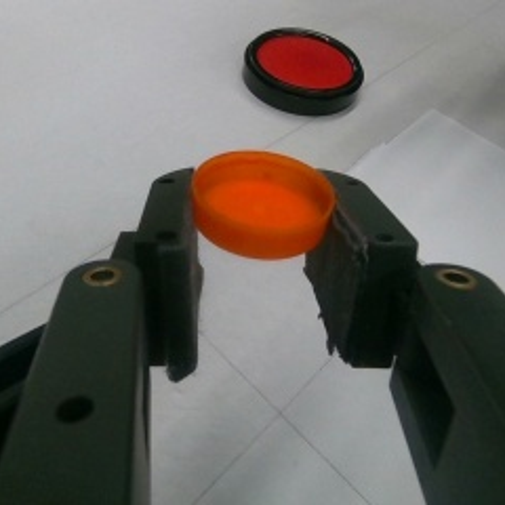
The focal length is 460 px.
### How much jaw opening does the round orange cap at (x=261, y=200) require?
32 mm

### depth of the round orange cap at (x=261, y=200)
111 mm

